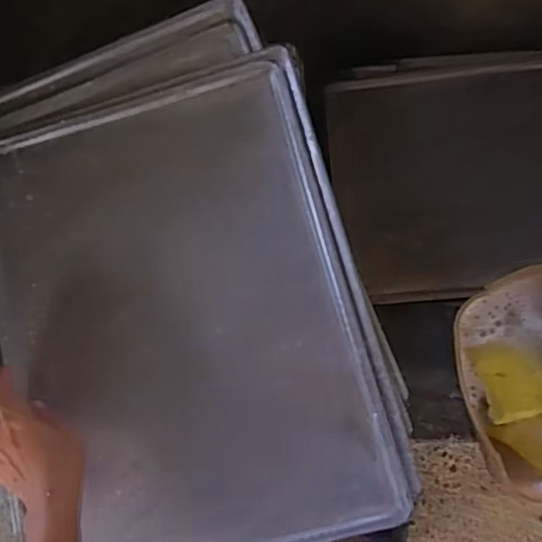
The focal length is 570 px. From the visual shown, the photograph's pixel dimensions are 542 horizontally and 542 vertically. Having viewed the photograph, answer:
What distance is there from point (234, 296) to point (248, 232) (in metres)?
0.06

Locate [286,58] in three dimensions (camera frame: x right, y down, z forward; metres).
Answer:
(0.012, -0.199, 0.590)

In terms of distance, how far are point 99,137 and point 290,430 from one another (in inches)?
13.67

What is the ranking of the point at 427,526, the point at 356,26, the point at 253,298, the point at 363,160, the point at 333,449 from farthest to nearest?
the point at 427,526
the point at 363,160
the point at 356,26
the point at 253,298
the point at 333,449

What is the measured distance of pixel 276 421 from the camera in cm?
50.6

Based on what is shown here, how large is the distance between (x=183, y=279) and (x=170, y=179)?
0.10m

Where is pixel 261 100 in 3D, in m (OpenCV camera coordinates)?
(-0.012, -0.160, 0.586)

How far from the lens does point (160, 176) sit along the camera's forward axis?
1.904ft

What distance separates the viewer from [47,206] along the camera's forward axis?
22.72 inches

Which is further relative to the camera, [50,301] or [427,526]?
[427,526]

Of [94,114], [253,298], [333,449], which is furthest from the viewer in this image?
[94,114]

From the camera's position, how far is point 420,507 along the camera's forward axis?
1.17 meters

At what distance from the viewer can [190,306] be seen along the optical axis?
0.55 meters

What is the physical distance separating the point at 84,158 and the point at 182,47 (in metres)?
0.15

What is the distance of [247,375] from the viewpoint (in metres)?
0.52

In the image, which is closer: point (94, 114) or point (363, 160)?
point (94, 114)

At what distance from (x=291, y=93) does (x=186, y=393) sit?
0.31m

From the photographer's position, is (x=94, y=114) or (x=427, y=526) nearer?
(x=94, y=114)

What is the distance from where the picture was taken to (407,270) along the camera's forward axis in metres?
0.75

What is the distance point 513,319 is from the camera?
53.5 cm

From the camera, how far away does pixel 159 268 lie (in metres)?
0.56

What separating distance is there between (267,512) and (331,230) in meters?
0.26

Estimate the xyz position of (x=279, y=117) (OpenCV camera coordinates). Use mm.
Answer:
(6, -141, 579)
